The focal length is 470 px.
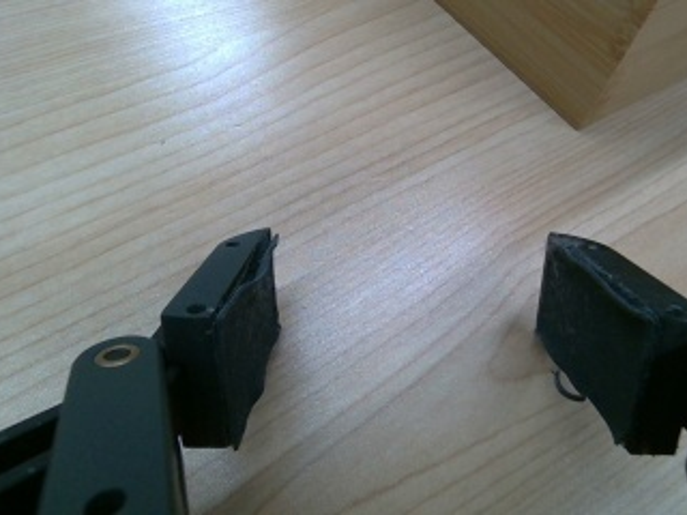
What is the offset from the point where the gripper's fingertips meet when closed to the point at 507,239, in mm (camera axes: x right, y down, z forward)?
(28, -12, 6)

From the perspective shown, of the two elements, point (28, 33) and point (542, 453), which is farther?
point (28, 33)

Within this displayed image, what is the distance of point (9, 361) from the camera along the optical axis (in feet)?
0.344

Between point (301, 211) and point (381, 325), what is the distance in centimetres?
3.7

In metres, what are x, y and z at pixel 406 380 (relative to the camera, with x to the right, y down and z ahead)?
(0.014, 0.027, 0.102)

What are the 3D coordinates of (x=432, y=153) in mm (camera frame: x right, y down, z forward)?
(26, -30, 132)

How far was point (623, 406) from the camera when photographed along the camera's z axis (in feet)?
0.221

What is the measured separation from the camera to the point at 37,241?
11.9 cm

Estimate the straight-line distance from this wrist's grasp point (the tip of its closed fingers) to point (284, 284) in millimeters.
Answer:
29

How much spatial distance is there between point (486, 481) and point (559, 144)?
0.095 metres

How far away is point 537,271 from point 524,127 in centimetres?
4.8

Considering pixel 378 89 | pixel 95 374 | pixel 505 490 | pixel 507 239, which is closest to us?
pixel 95 374

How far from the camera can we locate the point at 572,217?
12.2 cm

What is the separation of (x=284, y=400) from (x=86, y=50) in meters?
0.131

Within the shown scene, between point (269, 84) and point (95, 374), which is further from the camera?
point (269, 84)

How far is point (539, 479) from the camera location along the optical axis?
92 mm

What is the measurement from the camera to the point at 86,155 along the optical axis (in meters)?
0.132

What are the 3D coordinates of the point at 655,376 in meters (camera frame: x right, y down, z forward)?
(0.044, 0.017, 0.063)

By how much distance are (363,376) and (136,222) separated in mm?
70

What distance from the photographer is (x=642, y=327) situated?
63 millimetres

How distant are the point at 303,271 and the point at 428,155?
50 millimetres

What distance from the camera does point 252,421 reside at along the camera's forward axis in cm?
9.9

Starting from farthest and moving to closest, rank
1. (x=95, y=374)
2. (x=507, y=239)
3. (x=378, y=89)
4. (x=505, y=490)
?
(x=378, y=89) > (x=507, y=239) > (x=505, y=490) > (x=95, y=374)

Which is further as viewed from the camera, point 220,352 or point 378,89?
point 378,89

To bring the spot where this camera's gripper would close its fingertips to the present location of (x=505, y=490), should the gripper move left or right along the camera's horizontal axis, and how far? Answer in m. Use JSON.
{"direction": "right", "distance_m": 0.018}

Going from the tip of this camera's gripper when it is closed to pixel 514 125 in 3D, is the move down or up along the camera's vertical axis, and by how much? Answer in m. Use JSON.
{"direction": "up", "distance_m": 0.047}

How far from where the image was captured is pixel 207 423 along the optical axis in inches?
2.74
